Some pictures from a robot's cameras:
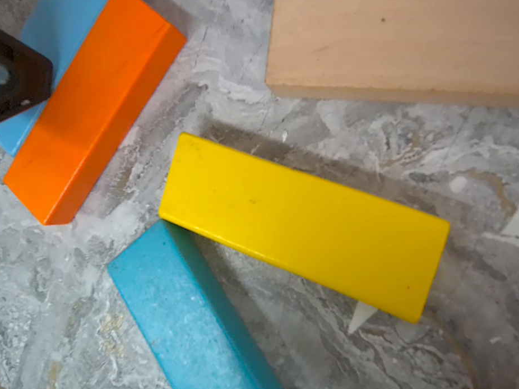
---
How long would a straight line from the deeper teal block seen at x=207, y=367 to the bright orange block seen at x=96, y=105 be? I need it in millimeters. The distance is about 99 millimetres.
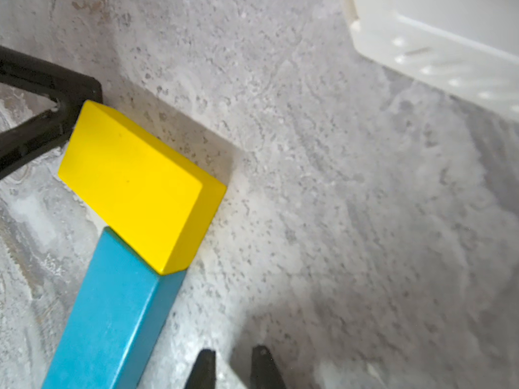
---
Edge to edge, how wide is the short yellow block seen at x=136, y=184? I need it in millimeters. Around 31 millimetres, I'd say.
